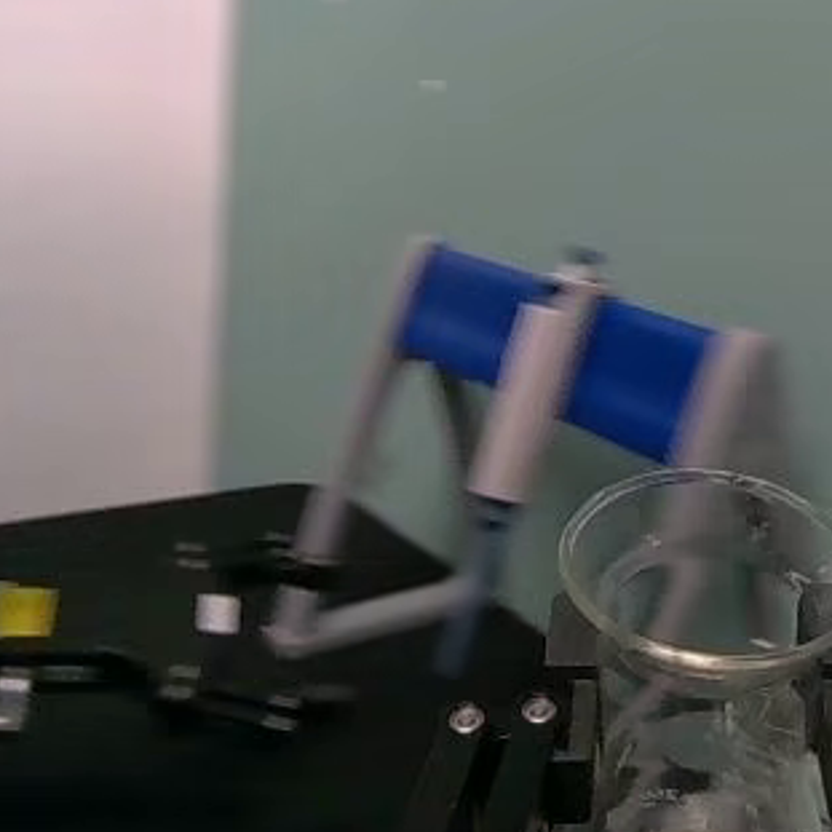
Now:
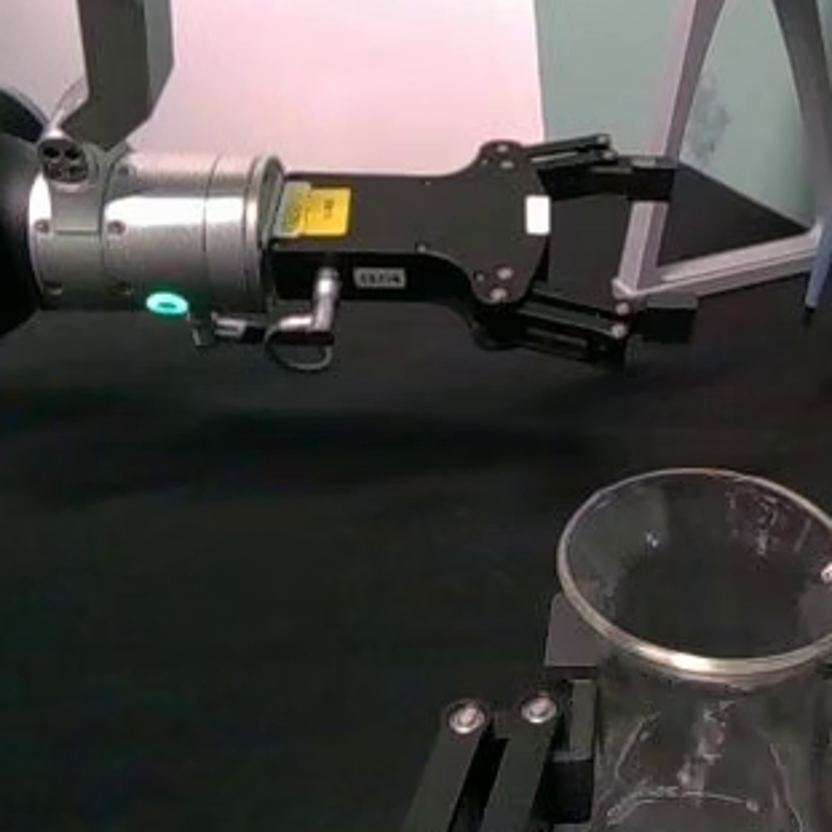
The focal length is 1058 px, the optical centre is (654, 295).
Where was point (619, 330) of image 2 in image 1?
[288, 723]
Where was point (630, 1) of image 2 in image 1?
[312, 344]
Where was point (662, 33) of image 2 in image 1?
[340, 378]
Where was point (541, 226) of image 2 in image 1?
[217, 623]
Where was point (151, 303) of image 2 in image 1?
out of view
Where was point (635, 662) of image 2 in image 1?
on the gripper
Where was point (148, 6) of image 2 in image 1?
out of view
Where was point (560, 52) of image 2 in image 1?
[240, 373]
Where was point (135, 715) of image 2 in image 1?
out of view
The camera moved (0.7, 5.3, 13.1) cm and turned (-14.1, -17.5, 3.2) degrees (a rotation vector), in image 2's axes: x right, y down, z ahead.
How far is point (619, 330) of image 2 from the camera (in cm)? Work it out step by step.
Same point in image 1: (288, 723)
Lens distortion: small
With the camera's turn undone = (288, 723) rotated by (14.1, 17.5, -3.2) degrees = (652, 436)
Disparity in y = 436 − 330 = 106 px
Pixels from centre = 436 − 295 = 141 px
Depth = (focal length × move down − pixels from centre × move ahead) / disparity = (1058 × 5.3 − 141 × 13.1) / 106 = (5607.4 − 1847.1) / 106 = 3760.3 / 106 = 35.5 cm
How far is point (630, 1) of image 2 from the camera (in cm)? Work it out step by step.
Same point in image 1: (312, 344)
Lens distortion: small
With the camera's turn undone = (312, 344) rotated by (14.1, 17.5, -3.2) degrees = (641, 93)
Disparity in y = 93 − 1 = 92 px
Pixels from centre = 93 − 295 = -202 px
Depth = (focal length × move down − pixels from centre × move ahead) / disparity = (1058 × 5.3 − (-202) × 13.1) / 92 = (5607.4 − (-2646.2)) / 92 = 8253.6 / 92 = 89.7 cm
